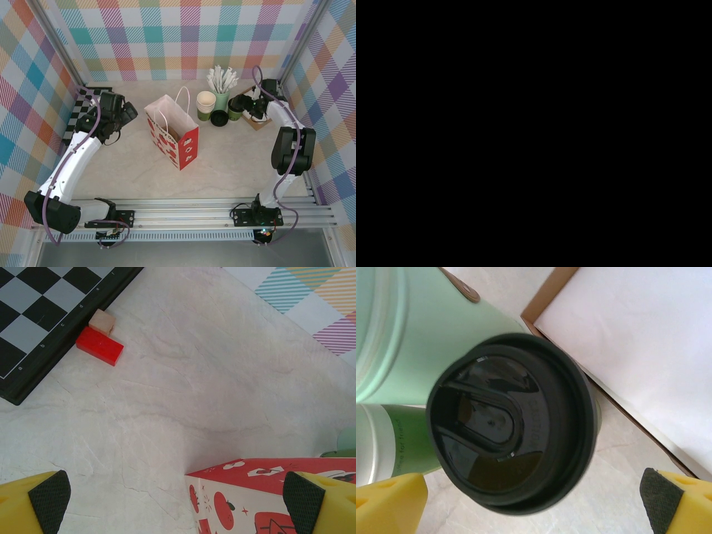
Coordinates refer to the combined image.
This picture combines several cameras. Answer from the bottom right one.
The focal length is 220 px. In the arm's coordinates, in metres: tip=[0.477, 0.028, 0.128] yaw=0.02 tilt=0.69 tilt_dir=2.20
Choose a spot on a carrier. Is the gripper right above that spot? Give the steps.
Carrier: pixel (623, 333)
Going straight down, the gripper lands at: (534, 483)
Offset right in the image ≈ 0.035 m
Offset up in the image ≈ 0.084 m
Image right, in the arm's axes = (cos(yaw), sin(yaw)) = (cos(0.02), sin(0.02)) = (1.000, 0.020)
Image up, in the arm's axes = (-sin(yaw), cos(yaw)) = (-0.020, 1.000)
Move = offset right × image right + offset up × image up = 0.035 × (1.000, 0.020) + 0.084 × (-0.020, 1.000) = (0.033, 0.085) m
New position = tip + move = (0.477, 0.028) + (0.033, 0.085) = (0.510, 0.113) m
Distance to move = √(0.033² + 0.085²) = 0.091 m
Lined up (within 0.02 m)? 0.091 ≥ 0.02, so no
